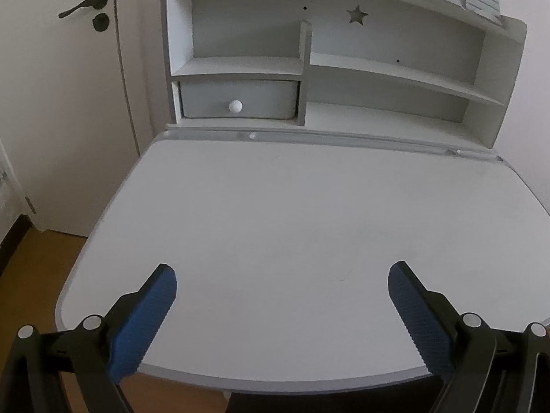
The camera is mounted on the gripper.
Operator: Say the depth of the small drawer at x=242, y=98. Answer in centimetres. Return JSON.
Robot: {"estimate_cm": 48.6}
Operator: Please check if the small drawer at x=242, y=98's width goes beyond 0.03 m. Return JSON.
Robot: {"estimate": true}
